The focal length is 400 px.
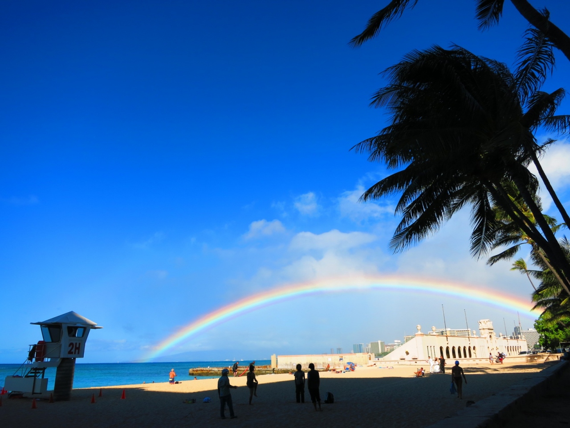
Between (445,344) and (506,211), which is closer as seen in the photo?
(506,211)

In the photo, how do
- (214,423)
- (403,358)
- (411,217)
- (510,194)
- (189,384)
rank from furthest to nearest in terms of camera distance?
(403,358) → (189,384) → (510,194) → (411,217) → (214,423)

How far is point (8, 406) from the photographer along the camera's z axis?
15820mm

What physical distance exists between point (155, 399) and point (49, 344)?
536cm

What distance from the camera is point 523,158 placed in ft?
37.1

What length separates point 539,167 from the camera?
41.4 feet

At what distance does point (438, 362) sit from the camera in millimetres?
31562

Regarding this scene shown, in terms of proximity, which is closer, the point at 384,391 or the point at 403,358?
the point at 384,391

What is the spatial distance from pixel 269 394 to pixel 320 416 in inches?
322

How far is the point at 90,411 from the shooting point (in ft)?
47.3

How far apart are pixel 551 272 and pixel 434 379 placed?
11.4 metres

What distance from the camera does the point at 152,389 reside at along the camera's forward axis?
931 inches

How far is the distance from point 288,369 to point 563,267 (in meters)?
45.7

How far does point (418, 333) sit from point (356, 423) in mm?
44499

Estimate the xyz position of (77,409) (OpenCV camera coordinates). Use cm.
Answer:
(-779, 732, 1490)

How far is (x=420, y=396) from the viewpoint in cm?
1583

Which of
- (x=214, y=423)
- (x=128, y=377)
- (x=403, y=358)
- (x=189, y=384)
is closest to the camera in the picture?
(x=214, y=423)

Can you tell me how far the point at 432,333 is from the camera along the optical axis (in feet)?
200

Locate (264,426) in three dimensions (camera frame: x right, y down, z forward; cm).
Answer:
(-52, 547, 1024)

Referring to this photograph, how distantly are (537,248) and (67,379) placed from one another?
24.2 meters

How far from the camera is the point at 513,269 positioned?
34.1 m

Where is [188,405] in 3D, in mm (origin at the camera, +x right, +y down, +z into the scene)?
(-3744, 7445, 15430)

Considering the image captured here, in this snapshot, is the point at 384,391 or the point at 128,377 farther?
the point at 128,377
